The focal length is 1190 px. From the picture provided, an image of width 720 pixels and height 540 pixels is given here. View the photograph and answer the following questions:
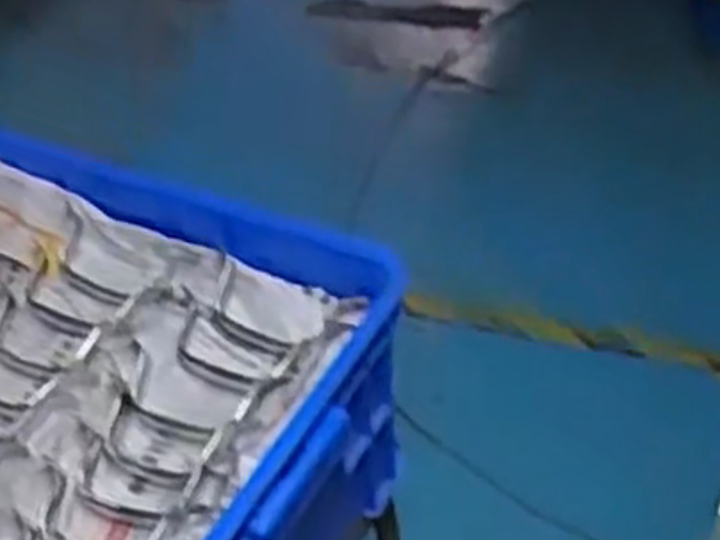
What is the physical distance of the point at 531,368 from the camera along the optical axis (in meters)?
1.632

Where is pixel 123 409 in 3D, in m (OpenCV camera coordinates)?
(-0.162, 0.096, 0.800)

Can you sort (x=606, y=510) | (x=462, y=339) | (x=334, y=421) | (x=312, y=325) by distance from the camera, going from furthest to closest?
(x=462, y=339), (x=606, y=510), (x=312, y=325), (x=334, y=421)

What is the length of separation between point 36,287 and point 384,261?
0.921 feet

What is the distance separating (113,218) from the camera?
918 millimetres

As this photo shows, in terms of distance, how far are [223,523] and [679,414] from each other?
0.977 metres

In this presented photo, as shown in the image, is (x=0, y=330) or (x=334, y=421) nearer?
(x=334, y=421)

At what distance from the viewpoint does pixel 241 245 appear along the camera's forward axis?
0.869 m

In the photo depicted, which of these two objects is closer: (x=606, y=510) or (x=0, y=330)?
(x=0, y=330)

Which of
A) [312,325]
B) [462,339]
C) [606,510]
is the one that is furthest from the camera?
[462,339]

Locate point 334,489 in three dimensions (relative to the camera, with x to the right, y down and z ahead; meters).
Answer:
(-0.018, 0.149, 0.812)

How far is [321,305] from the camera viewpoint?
2.811 feet

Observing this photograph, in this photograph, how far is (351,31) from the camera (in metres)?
2.315

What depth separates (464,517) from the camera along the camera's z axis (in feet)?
4.902

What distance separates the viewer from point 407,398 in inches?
61.61

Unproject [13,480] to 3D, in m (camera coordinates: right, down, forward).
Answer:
(-0.230, 0.141, 0.766)

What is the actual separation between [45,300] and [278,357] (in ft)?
0.667

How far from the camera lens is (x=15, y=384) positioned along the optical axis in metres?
0.832

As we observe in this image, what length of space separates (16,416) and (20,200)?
20.6 cm

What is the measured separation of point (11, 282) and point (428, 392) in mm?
748

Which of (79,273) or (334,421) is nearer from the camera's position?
(334,421)

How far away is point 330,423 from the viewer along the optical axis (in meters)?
0.747

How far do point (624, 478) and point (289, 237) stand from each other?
0.811 m
